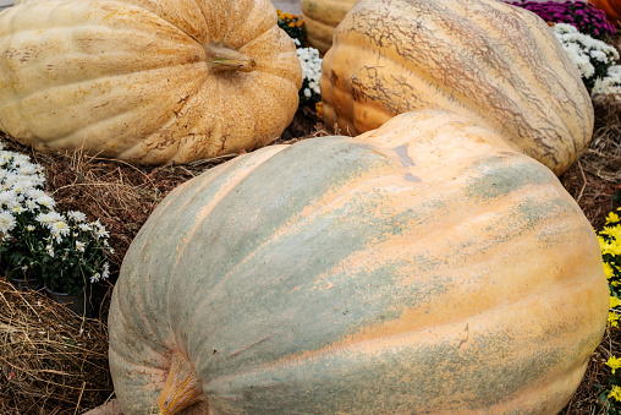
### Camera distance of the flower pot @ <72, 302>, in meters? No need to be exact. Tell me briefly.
From the lens, the flower pot @ <72, 302> is about 1.93 meters away.

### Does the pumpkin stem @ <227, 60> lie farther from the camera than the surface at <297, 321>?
Yep

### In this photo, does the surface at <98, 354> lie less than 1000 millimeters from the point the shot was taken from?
Nope

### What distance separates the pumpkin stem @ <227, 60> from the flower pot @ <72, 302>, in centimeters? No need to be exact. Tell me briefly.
The distance of the pumpkin stem @ <227, 60> from the flower pot @ <72, 302> is about 75 centimeters.

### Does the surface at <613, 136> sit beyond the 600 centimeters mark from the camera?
Nope

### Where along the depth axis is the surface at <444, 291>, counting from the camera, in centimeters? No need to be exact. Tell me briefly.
In camera coordinates, the surface at <444, 291> has a depth of 149 centimeters.

